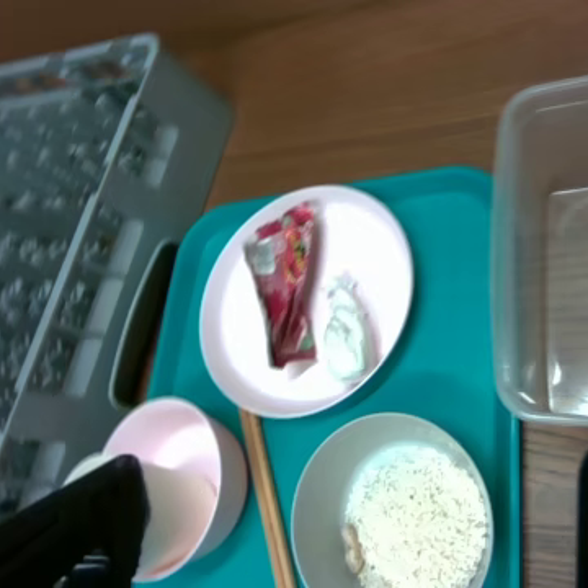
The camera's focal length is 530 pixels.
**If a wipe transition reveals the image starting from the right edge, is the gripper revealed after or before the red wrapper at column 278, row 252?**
before

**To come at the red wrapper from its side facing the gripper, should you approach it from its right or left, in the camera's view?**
right

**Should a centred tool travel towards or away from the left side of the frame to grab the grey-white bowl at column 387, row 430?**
away from

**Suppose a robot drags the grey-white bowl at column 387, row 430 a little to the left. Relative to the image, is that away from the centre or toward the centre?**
toward the centre

